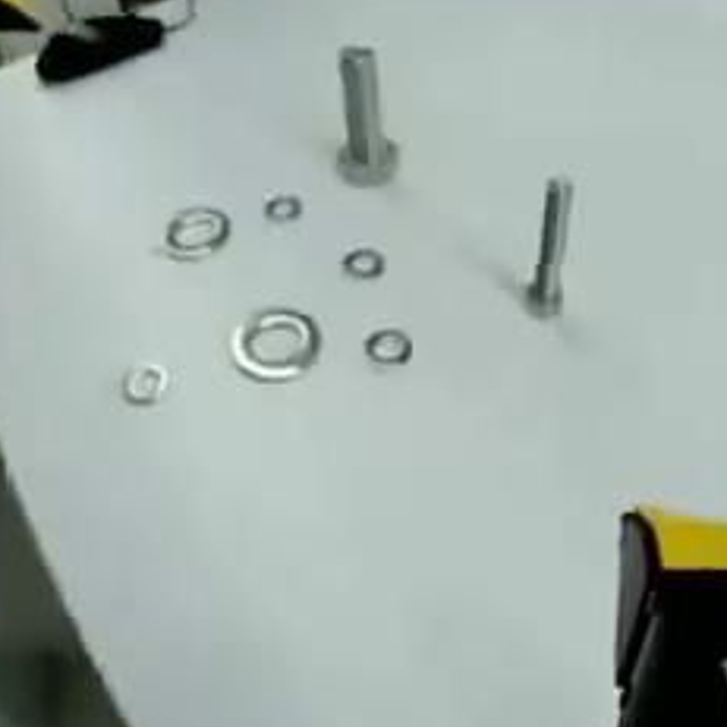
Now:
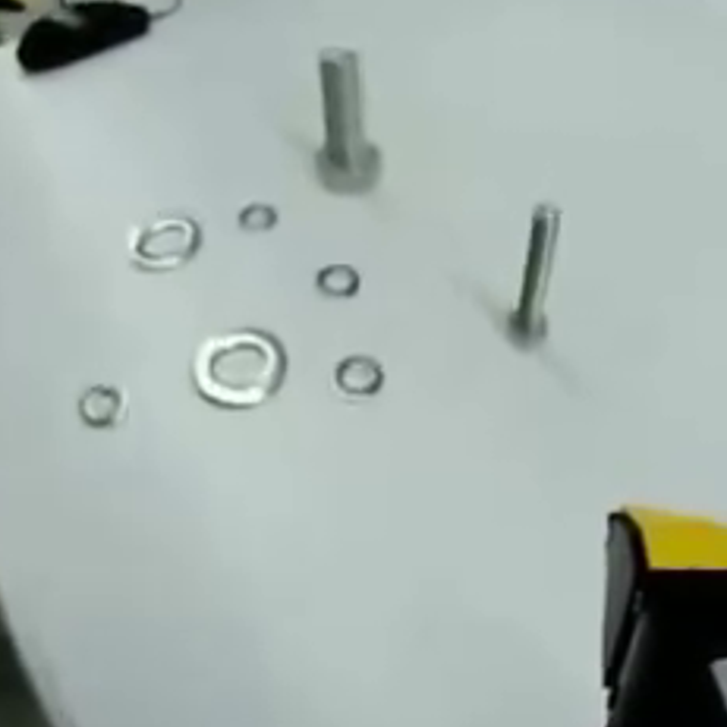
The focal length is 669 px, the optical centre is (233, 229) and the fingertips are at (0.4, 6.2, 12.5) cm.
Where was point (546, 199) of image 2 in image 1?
[558, 175]
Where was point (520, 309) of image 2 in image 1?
[537, 281]
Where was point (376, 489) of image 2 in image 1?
[408, 453]
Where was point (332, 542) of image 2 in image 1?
[368, 505]
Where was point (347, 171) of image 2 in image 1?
[367, 165]
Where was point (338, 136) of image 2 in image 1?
[359, 131]
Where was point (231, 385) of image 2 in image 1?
[266, 361]
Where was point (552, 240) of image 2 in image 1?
[565, 212]
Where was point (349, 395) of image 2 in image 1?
[380, 365]
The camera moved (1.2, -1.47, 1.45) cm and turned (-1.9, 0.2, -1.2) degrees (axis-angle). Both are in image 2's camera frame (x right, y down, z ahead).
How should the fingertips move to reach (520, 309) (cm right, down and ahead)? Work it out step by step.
Same point in image 1: (537, 281)
Lens distortion: noticeable, but triangulation still works here
Without the rotation = (537, 281) rotated by (1.9, -0.2, 1.2) degrees = (533, 265)
Disparity in y = 265 - 309 = -44 px
Pixels from centre = 265 - 229 = 36 px
Depth = (focal length * move down - pixels from centre * move ahead) / disparity = (669 * (-1.47) - 36 * 1.45) / (-44) = (-983.43 - 52.2) / (-44) = -1035.63 / (-44) = 23.5 cm
Right of the camera ~ 10.9 cm
Down from the camera ~ 3.1 cm
From the fingertips = (right, down, depth) - fingertips = (10.9, 3.1, 23.5) - (0.4, 6.2, 12.5) = (10.5, -3.1, 11.0) cm
Between the fingers? no
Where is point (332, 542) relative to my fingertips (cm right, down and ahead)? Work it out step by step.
Same point in image 1: (368, 505)
Lens distortion: too large to triangulate
Depth ~ 18.8 cm
Right of the camera ~ 3.0 cm
Down from the camera ~ 9.6 cm
From the fingertips = (right, down, depth) - fingertips = (3.0, 9.6, 18.8) - (0.4, 6.2, 12.5) = (2.6, 3.4, 6.3) cm
Between the fingers? no
